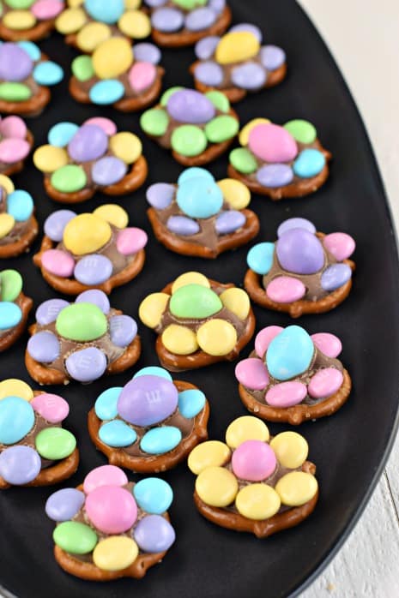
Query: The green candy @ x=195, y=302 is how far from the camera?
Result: 51.3 cm
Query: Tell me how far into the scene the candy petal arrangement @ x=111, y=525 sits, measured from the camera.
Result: 46.6 cm
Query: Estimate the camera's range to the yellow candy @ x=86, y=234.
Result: 53.3 cm
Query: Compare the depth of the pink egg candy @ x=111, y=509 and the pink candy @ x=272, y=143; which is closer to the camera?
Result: The pink egg candy
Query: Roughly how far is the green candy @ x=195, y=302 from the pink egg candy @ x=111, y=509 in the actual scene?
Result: 8.2 cm
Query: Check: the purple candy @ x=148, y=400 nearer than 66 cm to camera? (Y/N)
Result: Y
